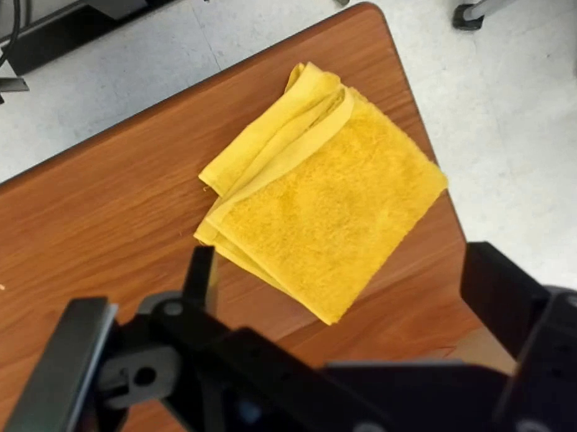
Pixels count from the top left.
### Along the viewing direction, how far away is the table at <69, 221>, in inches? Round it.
16in

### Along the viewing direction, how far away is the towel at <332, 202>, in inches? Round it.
16in

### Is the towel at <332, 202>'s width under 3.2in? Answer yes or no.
No

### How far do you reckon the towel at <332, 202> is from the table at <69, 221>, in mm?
232mm

